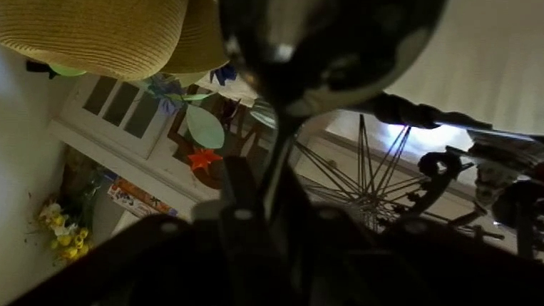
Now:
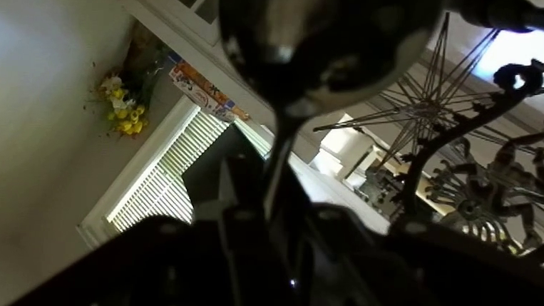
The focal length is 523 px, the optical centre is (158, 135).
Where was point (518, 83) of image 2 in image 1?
[441, 169]
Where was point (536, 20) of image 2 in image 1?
[441, 117]
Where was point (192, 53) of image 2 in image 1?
[127, 168]
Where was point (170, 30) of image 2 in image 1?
[102, 149]
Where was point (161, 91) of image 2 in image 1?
[102, 211]
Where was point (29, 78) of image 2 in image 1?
out of view
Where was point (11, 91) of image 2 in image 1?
out of view
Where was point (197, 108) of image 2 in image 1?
hidden
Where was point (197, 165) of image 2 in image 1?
hidden
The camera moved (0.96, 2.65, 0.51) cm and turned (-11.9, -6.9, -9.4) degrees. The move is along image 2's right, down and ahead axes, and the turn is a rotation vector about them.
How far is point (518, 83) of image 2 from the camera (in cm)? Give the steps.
Same point in image 1: (441, 169)
Lens distortion: small
With the camera's turn undone = (441, 169) rotated by (11.9, 6.9, 9.4) degrees = (527, 114)
Disparity in y = 114 - 83 = 31 px
Pixels from centre = 114 - 135 = -21 px
Depth = (focal length * move down - pixels from centre * move ahead) / disparity = (523 * 2.65 - (-21) * 0.51) / 31 = (1385.95 - (-10.71)) / 31 = 1396.66 / 31 = 45.1 cm
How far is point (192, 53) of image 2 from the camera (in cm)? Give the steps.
Same point in image 1: (127, 168)
Lens distortion: small
With the camera's turn undone = (127, 168) rotated by (11.9, 6.9, 9.4) degrees = (194, 59)
Disparity in y = 59 - 53 = 6 px, too small to triangulate
Depth by eye ~ 208.4 cm
